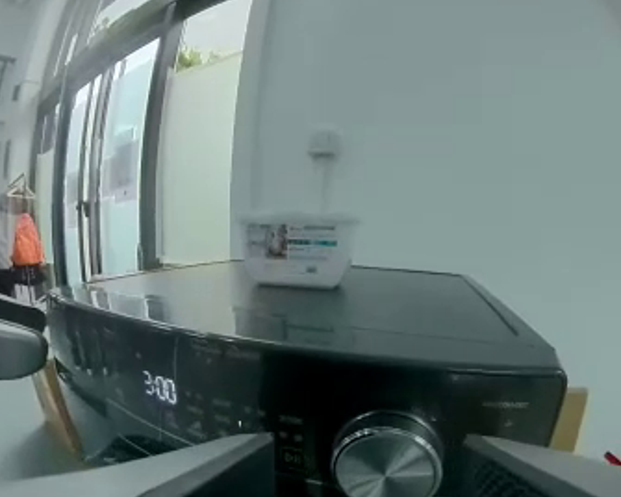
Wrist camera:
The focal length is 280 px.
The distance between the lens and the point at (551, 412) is one hundred nine millimetres.
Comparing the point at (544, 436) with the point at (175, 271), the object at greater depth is the point at (175, 271).
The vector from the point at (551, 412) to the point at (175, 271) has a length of five hundred eighty-seven millimetres.
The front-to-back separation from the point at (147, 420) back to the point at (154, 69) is one thousand five hundred eighty-six millimetres.
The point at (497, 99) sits seven hundred forty-seven millimetres from the camera.
